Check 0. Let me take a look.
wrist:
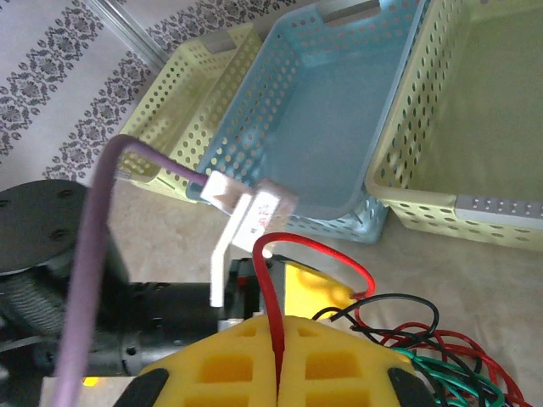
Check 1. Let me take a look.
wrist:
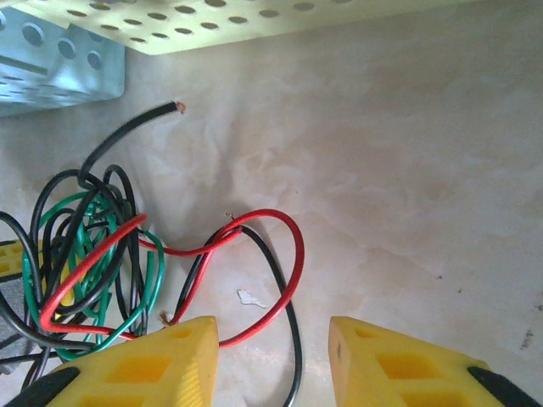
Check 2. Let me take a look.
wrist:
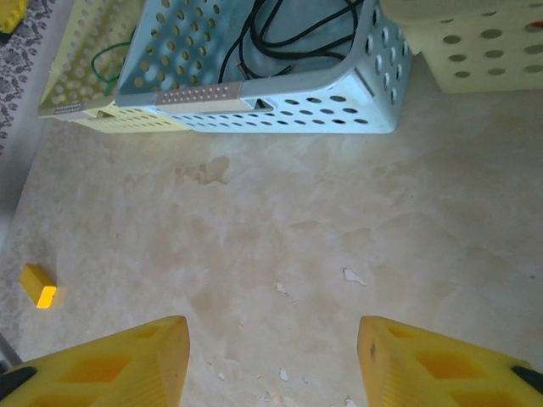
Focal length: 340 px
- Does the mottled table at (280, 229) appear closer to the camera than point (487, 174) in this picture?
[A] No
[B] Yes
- A
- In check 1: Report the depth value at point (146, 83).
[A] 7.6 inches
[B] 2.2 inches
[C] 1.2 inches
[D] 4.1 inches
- A
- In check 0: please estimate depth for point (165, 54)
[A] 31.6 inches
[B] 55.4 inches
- A
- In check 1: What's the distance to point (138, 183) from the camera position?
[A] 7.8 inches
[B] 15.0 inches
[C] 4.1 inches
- A
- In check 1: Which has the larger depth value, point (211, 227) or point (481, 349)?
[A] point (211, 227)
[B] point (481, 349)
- A
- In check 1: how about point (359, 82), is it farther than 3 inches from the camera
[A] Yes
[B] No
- A
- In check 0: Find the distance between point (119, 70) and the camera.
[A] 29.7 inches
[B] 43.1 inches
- A
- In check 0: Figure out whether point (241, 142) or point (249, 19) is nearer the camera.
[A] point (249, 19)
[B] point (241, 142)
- B
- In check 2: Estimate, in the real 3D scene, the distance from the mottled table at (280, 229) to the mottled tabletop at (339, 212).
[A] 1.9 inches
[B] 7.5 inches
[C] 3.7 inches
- A
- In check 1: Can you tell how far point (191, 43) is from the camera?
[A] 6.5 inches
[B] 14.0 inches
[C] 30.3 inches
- A
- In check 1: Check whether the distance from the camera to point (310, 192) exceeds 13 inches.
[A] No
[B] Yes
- A
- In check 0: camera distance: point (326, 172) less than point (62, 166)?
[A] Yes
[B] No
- A
